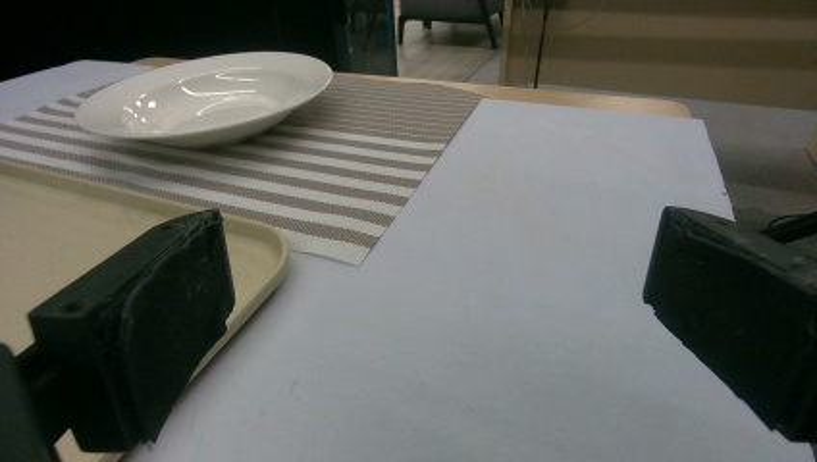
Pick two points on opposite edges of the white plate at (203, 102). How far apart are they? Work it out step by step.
True size: about 19.7 cm
Edges: (79, 124), (329, 82)
Size in the image = sqrt((329 - 79)^2 + (124 - 82)^2) = 254 px
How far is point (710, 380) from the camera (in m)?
0.16
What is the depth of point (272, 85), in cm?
42.2
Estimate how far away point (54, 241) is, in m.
0.25
